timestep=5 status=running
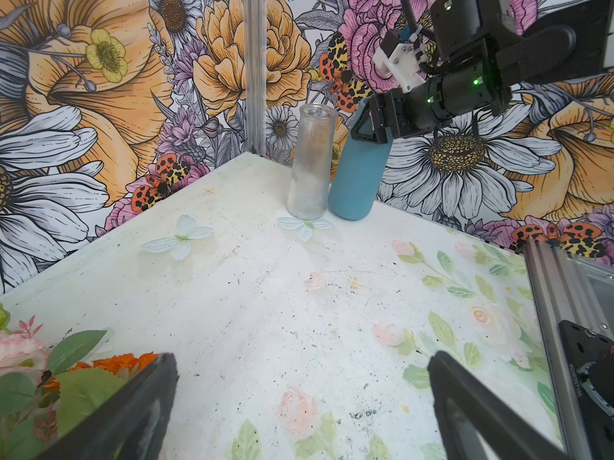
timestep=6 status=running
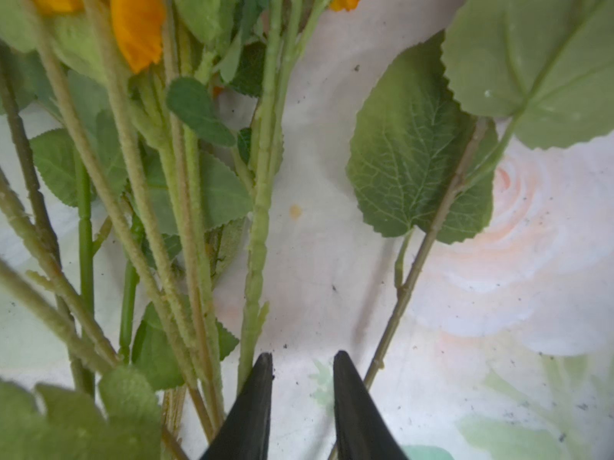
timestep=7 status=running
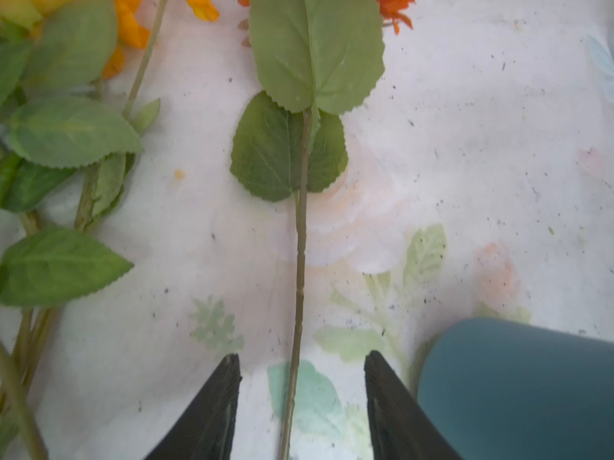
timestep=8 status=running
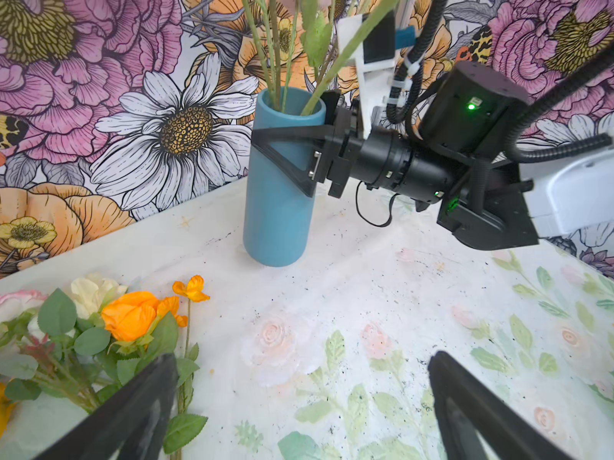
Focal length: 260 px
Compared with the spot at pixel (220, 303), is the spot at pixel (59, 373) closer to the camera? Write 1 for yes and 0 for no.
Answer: 1
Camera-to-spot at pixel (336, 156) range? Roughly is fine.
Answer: Depth: 241 millimetres.
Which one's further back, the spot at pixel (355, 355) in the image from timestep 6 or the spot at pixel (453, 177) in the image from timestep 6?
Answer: It would be the spot at pixel (355, 355) in the image from timestep 6.
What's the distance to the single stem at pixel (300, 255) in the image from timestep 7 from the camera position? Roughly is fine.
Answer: Somewhere near 158 millimetres.
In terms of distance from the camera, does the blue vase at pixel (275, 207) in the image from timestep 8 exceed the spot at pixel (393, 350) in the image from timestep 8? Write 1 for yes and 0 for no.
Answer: 0
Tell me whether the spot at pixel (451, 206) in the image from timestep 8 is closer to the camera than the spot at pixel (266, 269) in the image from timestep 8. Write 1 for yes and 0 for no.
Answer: 1
